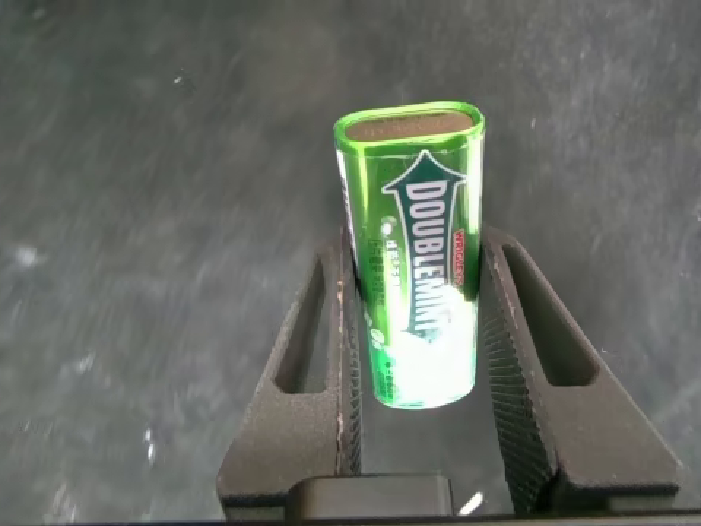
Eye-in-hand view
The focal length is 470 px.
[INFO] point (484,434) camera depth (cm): 21.4
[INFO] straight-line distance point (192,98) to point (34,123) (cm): 4.3
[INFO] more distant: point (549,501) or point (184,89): point (184,89)
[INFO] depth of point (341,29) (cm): 16.5
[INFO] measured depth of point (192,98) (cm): 15.0
